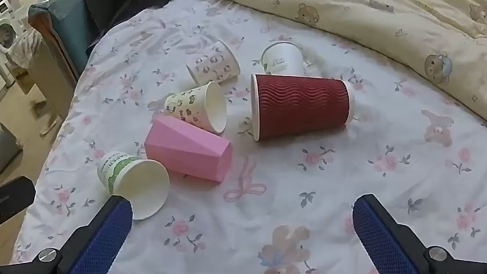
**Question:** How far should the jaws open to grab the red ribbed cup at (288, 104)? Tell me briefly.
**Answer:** The red ribbed cup at (288, 104): about 68 mm.

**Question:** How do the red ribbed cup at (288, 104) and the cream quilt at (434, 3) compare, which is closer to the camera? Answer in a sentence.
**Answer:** It looks like the red ribbed cup is nearer.

